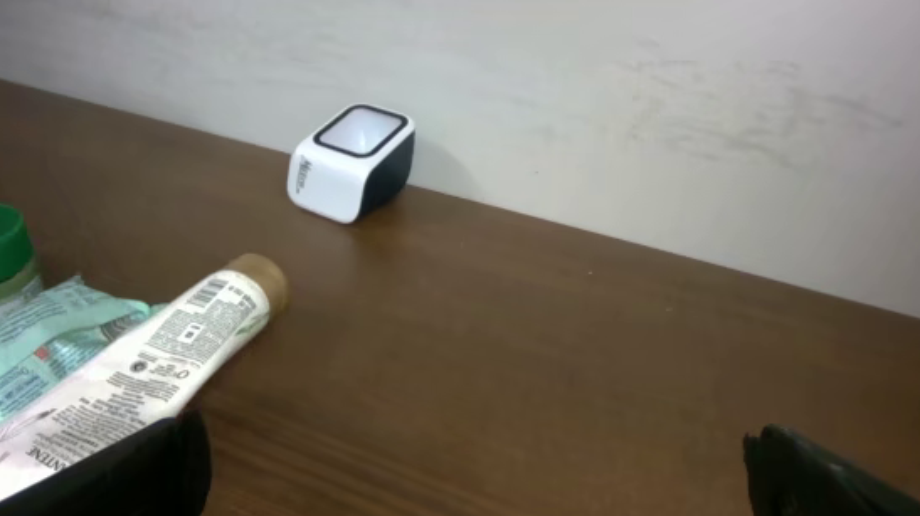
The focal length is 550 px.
1. Suppose the photo fades out column by column, beginning on the right. Is the white tube gone before the middle of the picture?
no
2. To put the green packet at <5, 358> at the image centre by sliding the object itself, should it move right or left?
right
